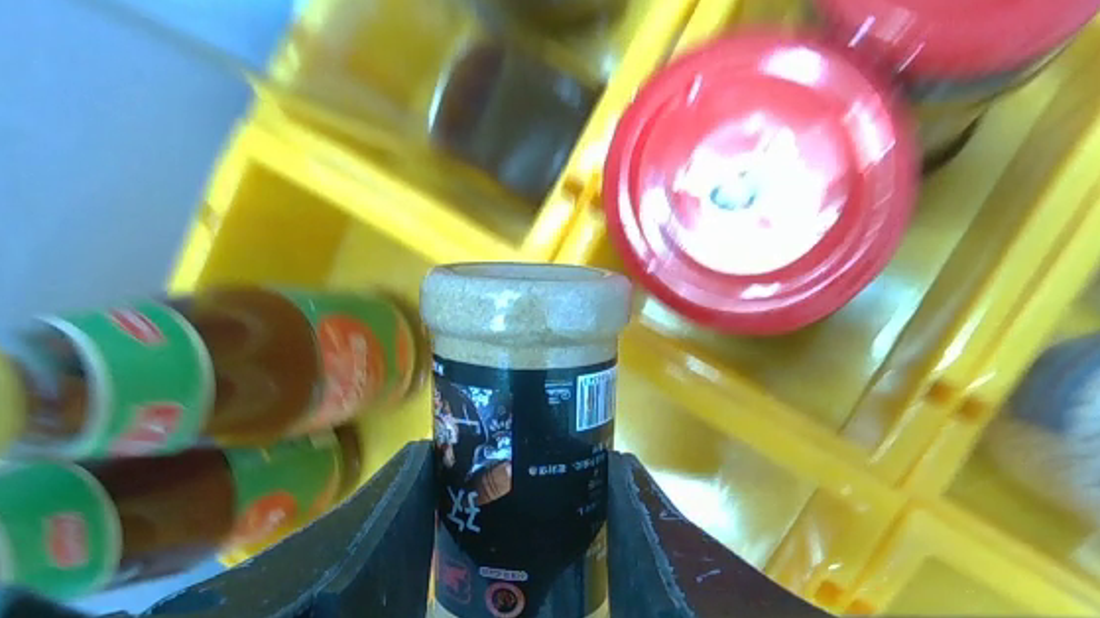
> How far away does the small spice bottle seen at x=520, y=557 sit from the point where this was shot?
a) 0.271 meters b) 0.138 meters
b
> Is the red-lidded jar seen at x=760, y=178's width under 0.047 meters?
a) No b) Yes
a
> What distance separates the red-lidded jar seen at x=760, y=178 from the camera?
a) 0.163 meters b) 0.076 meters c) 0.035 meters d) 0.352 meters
a
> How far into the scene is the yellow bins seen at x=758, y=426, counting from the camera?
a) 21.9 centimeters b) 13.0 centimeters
a
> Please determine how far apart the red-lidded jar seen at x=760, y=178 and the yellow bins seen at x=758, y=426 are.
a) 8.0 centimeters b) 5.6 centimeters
a
